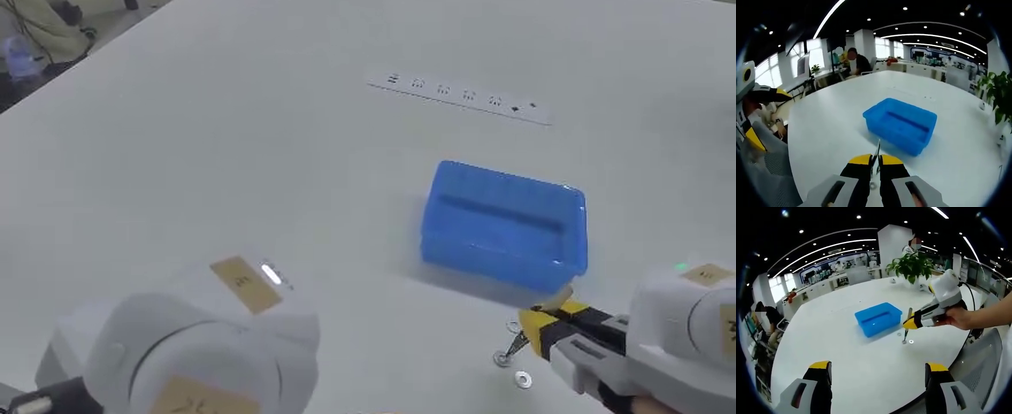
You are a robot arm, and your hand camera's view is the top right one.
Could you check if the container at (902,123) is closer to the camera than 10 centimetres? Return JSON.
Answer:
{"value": false}
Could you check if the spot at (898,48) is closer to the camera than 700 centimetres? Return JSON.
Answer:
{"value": true}
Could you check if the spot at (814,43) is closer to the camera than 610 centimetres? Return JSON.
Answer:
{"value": true}
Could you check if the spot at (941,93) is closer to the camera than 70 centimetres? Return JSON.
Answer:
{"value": true}
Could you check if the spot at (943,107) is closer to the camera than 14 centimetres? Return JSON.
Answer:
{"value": false}
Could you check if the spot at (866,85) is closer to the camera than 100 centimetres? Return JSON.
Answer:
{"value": true}
